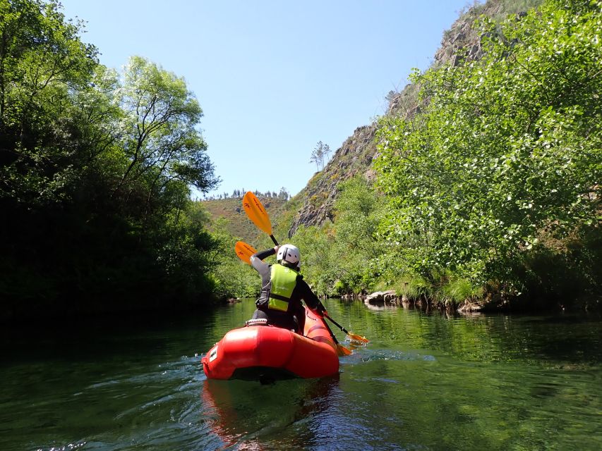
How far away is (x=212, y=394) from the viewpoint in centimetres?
430

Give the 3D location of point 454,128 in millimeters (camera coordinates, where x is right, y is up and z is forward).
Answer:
(3768, 2387, 9375)

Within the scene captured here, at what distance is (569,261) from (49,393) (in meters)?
11.2

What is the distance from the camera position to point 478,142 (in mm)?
9023

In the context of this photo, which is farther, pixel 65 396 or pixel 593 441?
pixel 65 396

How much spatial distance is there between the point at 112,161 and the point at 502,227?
757 inches

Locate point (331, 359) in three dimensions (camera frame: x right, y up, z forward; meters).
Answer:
(0.39, -1.74, 4.93)

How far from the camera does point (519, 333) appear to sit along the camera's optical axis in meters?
7.32

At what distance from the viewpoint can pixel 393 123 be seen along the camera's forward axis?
1123 cm

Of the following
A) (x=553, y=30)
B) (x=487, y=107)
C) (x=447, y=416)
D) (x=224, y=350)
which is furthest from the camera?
(x=487, y=107)

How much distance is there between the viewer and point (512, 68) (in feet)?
30.8

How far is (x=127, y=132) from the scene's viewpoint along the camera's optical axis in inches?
791

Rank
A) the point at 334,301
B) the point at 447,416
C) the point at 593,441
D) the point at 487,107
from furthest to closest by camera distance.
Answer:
the point at 334,301
the point at 487,107
the point at 447,416
the point at 593,441

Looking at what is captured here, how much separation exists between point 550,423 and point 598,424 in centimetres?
34

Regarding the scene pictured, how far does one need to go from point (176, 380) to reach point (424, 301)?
11.7 m

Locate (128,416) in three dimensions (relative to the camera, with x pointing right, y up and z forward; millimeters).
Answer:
(-1681, -1856, 3705)

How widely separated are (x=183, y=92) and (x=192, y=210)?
35.8ft

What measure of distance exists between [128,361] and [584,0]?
1396cm

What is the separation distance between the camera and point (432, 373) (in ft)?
16.1

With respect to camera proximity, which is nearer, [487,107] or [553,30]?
[553,30]

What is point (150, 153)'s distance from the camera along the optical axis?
22.0 meters

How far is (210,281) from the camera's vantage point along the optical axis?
24344 millimetres

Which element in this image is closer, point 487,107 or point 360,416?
point 360,416
